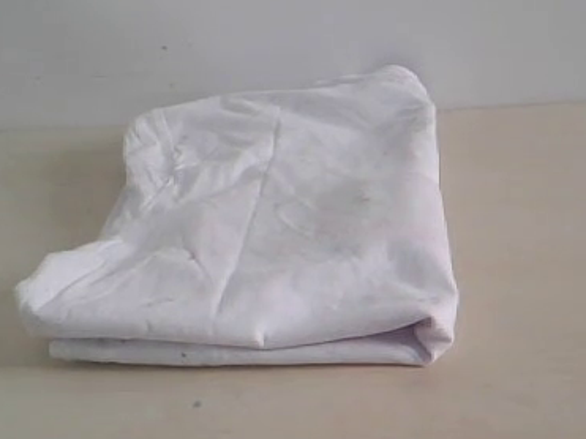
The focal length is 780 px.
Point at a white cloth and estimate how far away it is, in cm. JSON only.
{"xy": [274, 232], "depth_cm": 46.5}
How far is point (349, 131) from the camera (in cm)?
56.8
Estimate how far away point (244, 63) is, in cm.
64.0
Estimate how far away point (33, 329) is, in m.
0.41
